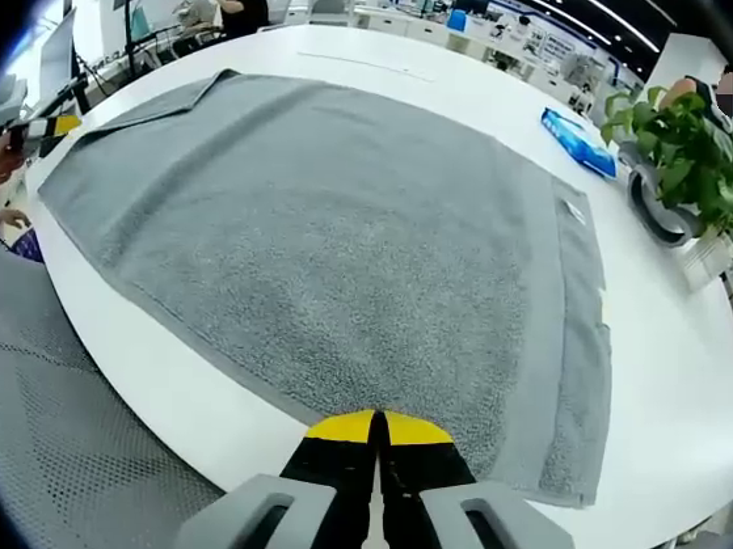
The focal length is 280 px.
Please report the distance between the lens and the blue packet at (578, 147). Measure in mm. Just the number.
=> 328
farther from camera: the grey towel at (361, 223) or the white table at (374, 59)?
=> white table
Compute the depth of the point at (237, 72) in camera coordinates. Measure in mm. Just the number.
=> 333
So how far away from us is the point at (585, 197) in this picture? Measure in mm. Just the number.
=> 270
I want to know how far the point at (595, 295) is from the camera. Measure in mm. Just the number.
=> 177
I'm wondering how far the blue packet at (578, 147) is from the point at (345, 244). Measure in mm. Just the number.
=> 450
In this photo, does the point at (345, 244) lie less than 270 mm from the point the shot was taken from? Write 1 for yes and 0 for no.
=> 1
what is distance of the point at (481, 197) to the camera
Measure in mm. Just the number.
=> 214
